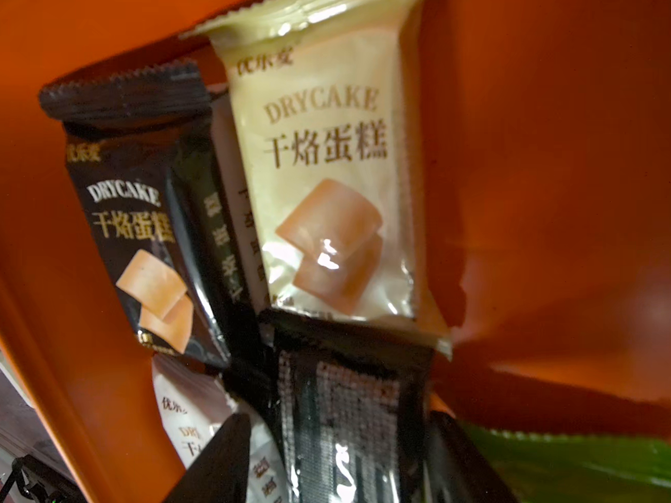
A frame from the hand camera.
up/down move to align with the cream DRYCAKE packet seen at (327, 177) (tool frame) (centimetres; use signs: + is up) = 6.4
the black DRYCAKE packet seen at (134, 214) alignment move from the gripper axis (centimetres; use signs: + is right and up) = (-5.2, 5.3)
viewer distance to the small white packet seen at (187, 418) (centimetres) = 11.5
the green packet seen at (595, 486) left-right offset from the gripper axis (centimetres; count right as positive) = 6.0
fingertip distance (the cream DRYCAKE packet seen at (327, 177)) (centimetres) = 6.6
